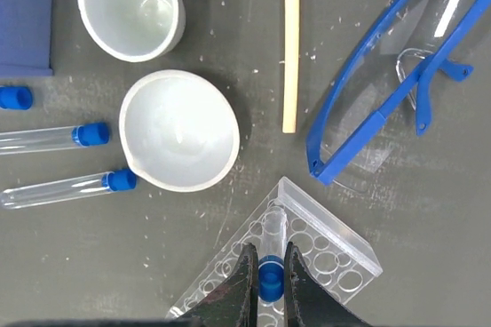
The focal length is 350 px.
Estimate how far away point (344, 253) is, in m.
0.235
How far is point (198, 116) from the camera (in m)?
0.190
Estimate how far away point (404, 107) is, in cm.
20.2
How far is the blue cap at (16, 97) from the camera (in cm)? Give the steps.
Physical size ~ 1.3 cm
Opposite edges: (16, 86), (16, 109)
Size in pixels = 109 - 86 = 23 px
Depth = focal length * physical size / size in pixels = 350 * 1.3 / 23 = 19.8 cm
